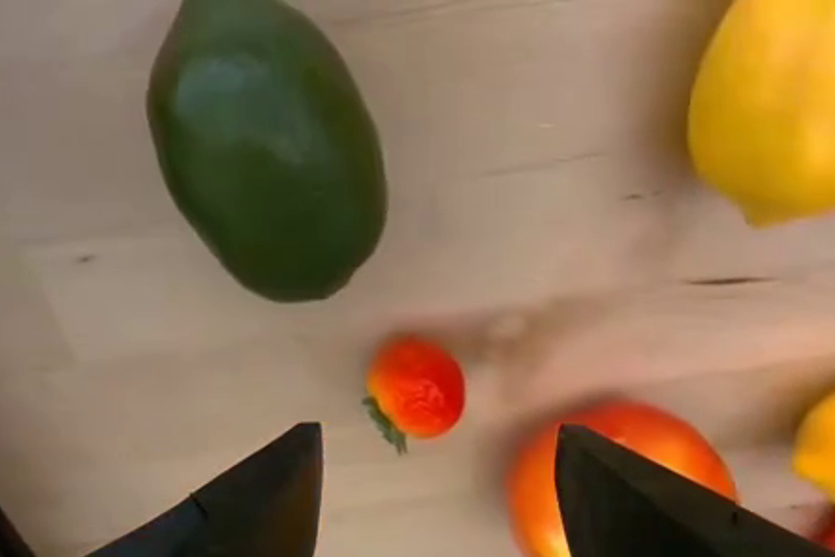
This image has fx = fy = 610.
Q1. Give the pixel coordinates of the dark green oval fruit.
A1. (266, 145)

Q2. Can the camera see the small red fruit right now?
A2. Yes

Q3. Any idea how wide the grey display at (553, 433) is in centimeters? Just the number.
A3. Can't see any grey display

